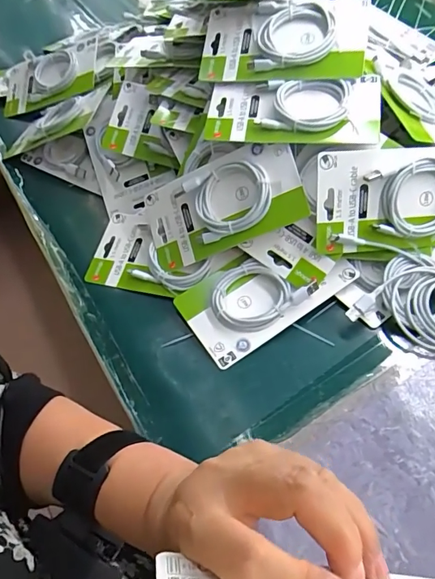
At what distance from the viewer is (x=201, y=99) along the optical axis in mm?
544

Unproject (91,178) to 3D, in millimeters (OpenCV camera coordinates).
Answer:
(-173, -152, 631)

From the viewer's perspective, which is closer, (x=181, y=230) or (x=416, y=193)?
(x=416, y=193)

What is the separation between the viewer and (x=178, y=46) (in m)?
0.58

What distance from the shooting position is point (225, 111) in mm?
497

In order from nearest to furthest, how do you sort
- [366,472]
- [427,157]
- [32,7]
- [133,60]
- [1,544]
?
1. [1,544]
2. [366,472]
3. [427,157]
4. [133,60]
5. [32,7]

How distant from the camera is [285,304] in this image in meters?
0.46

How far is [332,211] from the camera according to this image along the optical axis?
45.4 cm

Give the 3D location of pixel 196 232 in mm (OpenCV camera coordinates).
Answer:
(-23, -62, 498)

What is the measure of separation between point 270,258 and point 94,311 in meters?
0.21

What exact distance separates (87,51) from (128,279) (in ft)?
1.45

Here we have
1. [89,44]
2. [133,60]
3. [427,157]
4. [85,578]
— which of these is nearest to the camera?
[85,578]

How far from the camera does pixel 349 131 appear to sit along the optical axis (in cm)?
46.3

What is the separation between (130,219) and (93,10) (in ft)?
2.19

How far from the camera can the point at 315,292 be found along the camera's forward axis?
0.47 m

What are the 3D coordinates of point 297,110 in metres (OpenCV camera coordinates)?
(0.088, -0.196, 0.497)

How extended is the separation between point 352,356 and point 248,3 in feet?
1.31

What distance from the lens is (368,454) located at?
379mm

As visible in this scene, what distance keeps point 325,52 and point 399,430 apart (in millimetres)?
386

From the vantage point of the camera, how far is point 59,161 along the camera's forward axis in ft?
2.17

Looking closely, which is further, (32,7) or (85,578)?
(32,7)

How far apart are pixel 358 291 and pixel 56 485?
339 mm

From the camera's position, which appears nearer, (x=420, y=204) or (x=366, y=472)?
(x=366, y=472)
